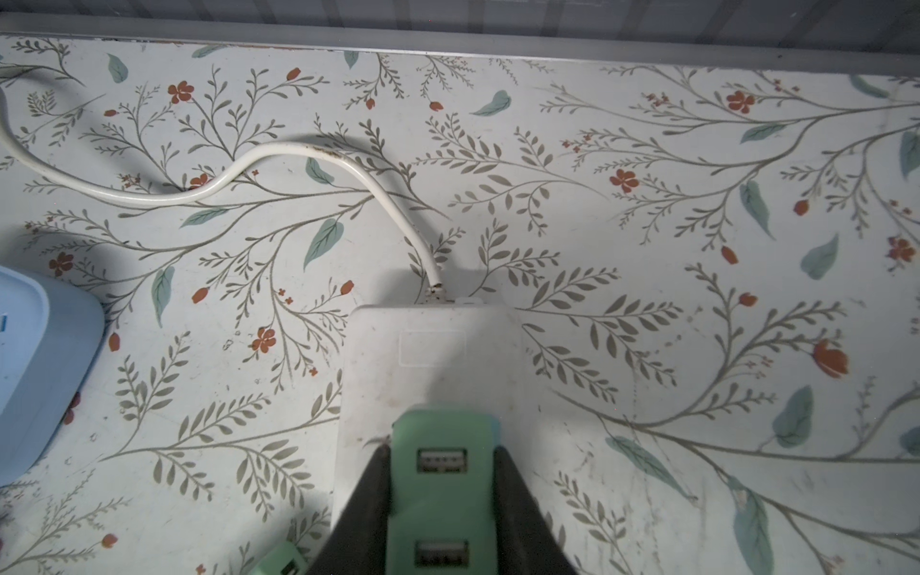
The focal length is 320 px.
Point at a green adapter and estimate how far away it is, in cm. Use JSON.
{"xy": [442, 516], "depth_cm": 7.6}
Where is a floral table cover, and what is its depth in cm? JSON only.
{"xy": [685, 212], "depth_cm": 18.3}
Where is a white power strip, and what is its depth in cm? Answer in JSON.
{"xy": [423, 354], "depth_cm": 13.9}
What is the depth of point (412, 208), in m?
0.192
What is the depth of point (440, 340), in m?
0.140
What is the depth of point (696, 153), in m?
0.192
